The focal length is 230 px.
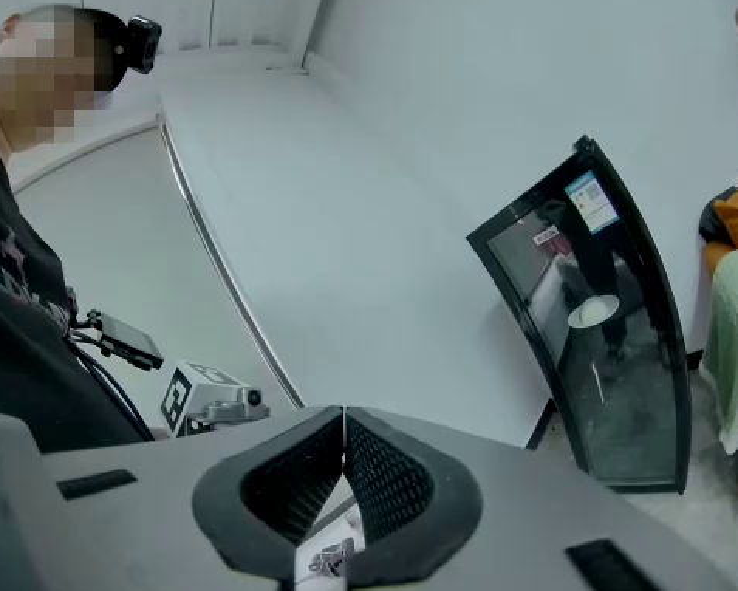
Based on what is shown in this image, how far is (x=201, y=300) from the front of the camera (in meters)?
0.666

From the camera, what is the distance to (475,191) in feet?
3.316

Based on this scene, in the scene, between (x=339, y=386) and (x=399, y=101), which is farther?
(x=399, y=101)

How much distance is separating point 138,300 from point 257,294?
46.5 cm

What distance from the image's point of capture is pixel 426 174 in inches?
44.84

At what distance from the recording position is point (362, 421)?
0.089 m

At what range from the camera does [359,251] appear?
85.6 cm

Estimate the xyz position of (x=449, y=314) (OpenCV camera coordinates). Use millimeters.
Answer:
(326, 78, 931)

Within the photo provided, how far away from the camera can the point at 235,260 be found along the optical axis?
0.646m

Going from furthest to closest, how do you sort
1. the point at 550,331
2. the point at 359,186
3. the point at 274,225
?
the point at 359,186 > the point at 274,225 > the point at 550,331

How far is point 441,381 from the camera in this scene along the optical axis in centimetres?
80.6

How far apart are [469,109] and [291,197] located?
88.6 cm

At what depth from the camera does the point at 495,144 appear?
85.8 centimetres

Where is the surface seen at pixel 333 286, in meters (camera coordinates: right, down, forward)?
(-0.116, -0.028, 0.758)

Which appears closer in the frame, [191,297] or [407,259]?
[191,297]

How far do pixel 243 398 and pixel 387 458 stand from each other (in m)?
0.210

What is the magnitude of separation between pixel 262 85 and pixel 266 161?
0.827m
